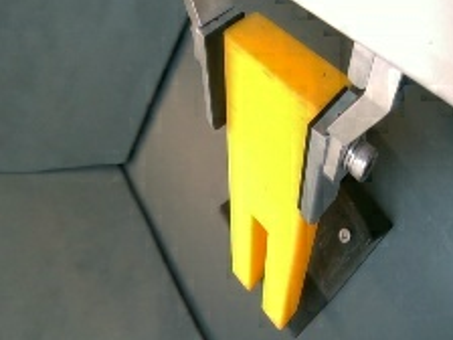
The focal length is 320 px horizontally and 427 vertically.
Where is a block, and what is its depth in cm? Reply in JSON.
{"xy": [276, 86], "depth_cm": 12.3}
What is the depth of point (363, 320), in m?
0.28
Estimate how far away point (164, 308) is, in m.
0.39
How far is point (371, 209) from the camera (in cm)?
24.4
